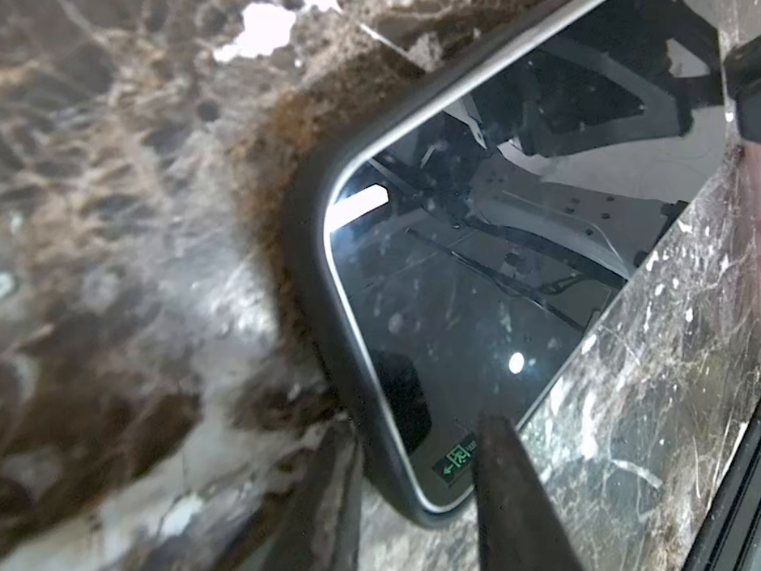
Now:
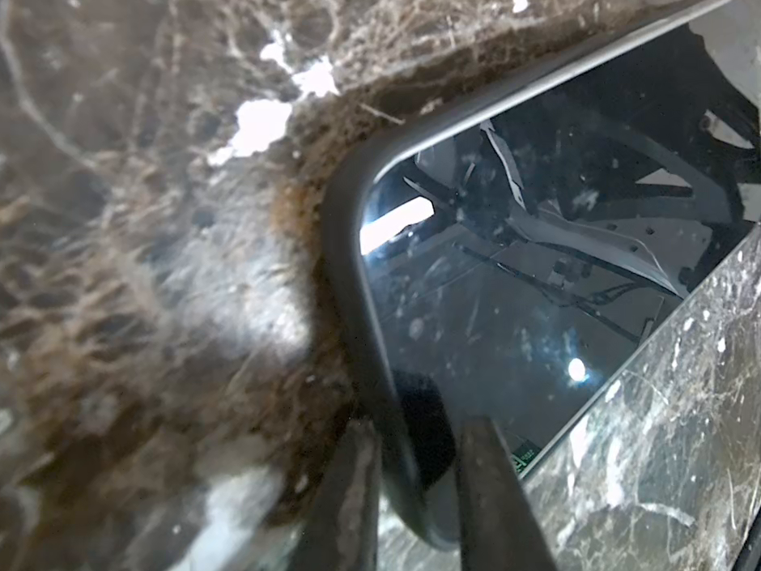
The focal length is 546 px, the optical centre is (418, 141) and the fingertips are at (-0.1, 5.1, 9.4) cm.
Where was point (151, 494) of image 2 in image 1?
[147, 381]
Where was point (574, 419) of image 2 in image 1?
[553, 374]
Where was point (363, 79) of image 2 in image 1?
[363, 1]
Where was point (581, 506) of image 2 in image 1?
[558, 454]
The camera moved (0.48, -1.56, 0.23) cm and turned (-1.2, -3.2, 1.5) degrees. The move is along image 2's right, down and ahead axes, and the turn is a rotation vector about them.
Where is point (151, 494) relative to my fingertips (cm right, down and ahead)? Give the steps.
In image 1: (147, 381)
Lens distortion: small
Without the rotation = (147, 381) rotated by (1.2, 3.2, -1.5) degrees = (192, 368)
Parallax in y = 368 − 494 = -126 px
Pixels from centre = 368 − 141 = 227 px
Depth = (focal length × move down − pixels from centre × move ahead) / parallax = (546 × (-1.56) − 227 × 0.23) / (-126) = (-851.76 − 52.21) / (-126) = -903.97 / (-126) = 7.2 cm
Right of the camera ≈ -3.5 cm
Down from the camera ≈ 4.3 cm
Offset = (right, down, depth) − fingertips = (-3.5, 4.3, 7.2) − (-0.1, 5.1, 9.4) = (-3.4, -0.8, -2.2) cm
Is that point where the fingertips would close? maybe
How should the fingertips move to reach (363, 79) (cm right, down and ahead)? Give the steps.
In image 1: (363, 1)
Lens distortion: small
Without the rotation = (363, 1) rotated by (1.2, 3.2, -1.5) degrees = (390, -10)
Parallax in y = -10 − 79 = -89 px
Pixels from centre = -10 − 141 = -151 px
Depth = (focal length × move down − pixels from centre × move ahead) / parallax = (546 × (-1.56) − (-151) × 0.23) / (-89) = (-851.76 − (-34.73)) / (-89) = -817.03 / (-89) = 9.2 cm
Right of the camera = (x − centre x) × depth / focal length = (363 − 418) × 9.2 / 546 = -0.9 cm
Down from the camera = (y − centre y) × depth / focal length = (79 − 141) × 9.2 / 546 = -1.0 cm
Offset = (right, down, depth) − fingertips = (-0.9, -1.0, 9.2) − (-0.1, 5.1, 9.4) = (-0.8, -6.1, -0.2) cm
Is that point where the fingertips would close? no
